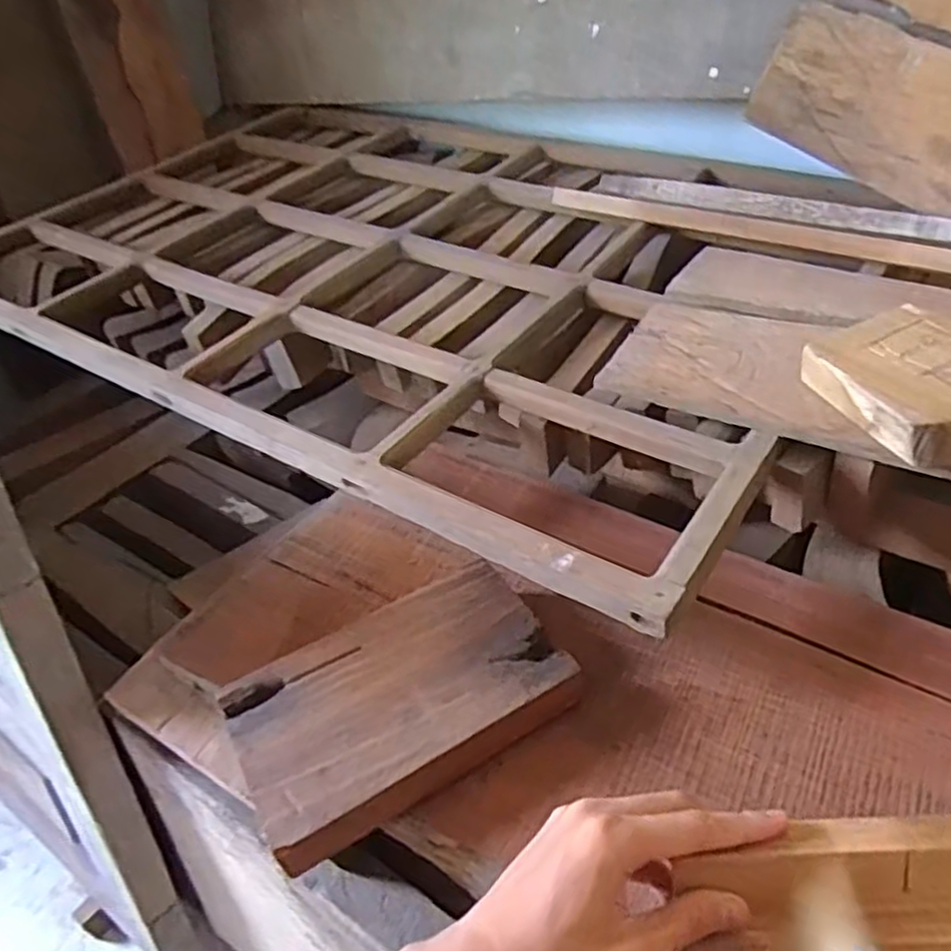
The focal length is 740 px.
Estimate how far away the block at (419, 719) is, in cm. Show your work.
Edges: (258, 825), (568, 653)
Physical size ≈ 25.9 cm
Apparent size = sqrt((568 - 258)^2 + (825 - 653)^2) = 355 px
Distance = focal length * physical size / apparent size = 740 * 25.9 / 355 = 54.0 cm
